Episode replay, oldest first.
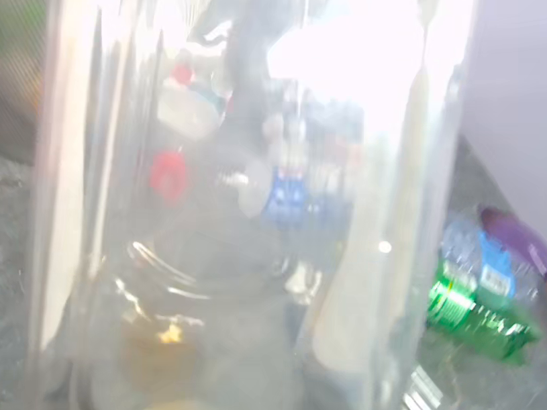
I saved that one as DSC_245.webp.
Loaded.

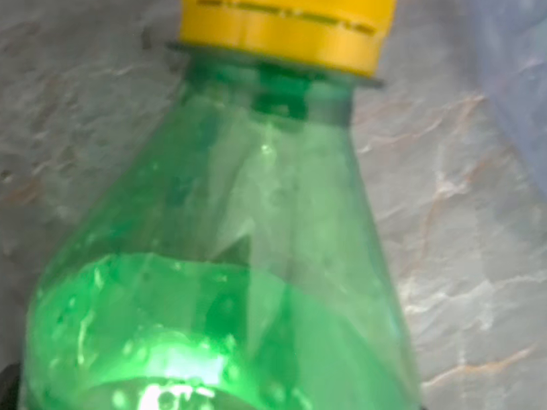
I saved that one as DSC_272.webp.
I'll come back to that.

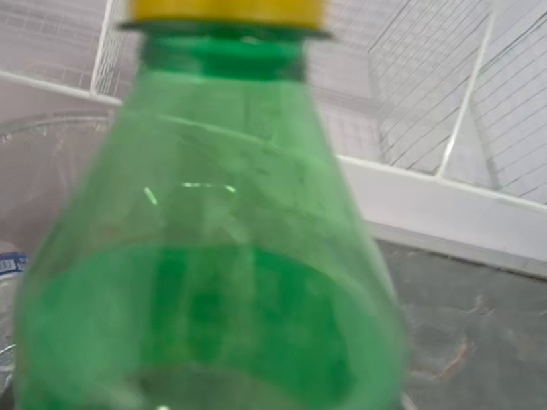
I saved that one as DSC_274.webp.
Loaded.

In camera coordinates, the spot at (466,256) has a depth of 29.0 inches.
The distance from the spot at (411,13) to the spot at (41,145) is 12.8 inches.
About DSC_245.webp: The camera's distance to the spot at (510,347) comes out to 20.1 inches.
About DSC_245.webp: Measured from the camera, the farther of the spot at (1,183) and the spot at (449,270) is the spot at (449,270).
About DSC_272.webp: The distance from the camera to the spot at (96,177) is 3.6 inches.
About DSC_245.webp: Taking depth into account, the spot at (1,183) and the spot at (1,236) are 1.8 inches apart.
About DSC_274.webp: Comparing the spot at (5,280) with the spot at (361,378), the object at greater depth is the spot at (5,280).
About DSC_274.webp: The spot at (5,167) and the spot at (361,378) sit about 10.3 inches from each other.
